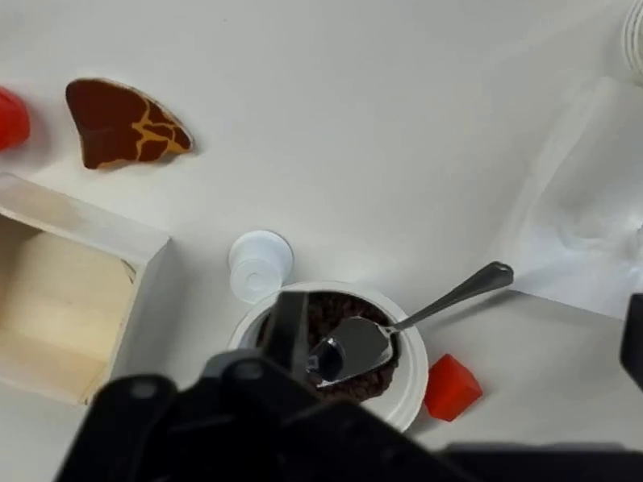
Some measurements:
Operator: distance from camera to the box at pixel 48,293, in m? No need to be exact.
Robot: roughly 0.50 metres
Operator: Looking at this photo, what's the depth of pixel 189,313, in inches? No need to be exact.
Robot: roughly 20 inches
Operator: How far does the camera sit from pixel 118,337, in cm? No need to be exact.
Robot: roughly 44 centimetres
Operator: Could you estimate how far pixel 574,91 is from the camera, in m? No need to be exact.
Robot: roughly 0.43 metres
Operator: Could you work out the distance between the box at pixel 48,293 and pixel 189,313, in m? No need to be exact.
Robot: roughly 0.11 metres
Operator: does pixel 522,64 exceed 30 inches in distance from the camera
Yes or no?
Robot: no
